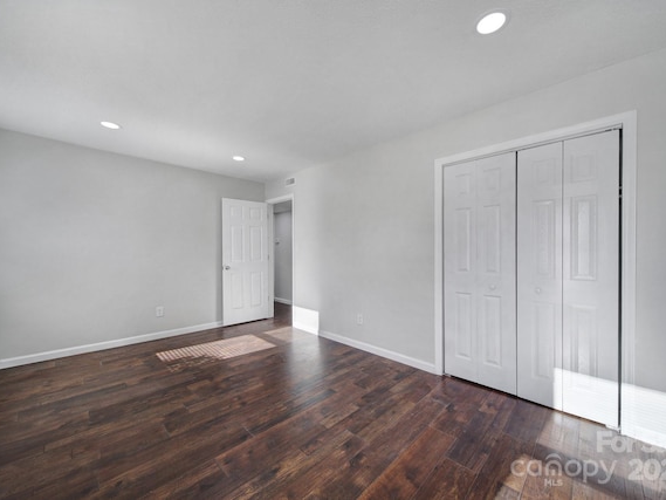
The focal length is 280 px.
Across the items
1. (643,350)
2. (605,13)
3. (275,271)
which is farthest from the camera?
(275,271)

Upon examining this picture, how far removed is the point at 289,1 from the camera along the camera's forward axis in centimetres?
144

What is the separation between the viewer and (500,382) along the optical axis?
7.79 ft

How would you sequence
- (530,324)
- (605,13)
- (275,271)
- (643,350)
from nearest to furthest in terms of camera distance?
(605,13), (643,350), (530,324), (275,271)

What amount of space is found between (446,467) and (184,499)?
4.64 ft

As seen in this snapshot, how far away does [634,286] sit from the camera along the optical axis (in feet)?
5.76

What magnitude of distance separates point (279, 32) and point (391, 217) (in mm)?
2049

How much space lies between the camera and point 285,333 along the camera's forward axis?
13.9ft

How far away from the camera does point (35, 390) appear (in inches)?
103

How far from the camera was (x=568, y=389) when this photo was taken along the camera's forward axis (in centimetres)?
203

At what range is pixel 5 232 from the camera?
311 cm

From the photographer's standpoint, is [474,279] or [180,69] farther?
[474,279]

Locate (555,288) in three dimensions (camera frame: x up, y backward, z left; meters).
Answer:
(-0.30, -2.09, -1.74)

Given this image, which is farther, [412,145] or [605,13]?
[412,145]

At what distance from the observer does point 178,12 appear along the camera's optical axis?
1.52 m

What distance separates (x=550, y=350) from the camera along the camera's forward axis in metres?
2.11

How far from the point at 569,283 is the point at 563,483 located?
1278 millimetres

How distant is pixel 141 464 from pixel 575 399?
2.96m

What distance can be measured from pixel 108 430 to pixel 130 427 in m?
0.14

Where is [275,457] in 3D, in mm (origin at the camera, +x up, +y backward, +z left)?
(-1259, -1703, 342)

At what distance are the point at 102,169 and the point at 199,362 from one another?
2.74 meters

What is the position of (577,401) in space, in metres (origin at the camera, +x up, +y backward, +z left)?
(-1.12, -1.99, -1.82)

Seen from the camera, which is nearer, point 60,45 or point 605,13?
point 605,13
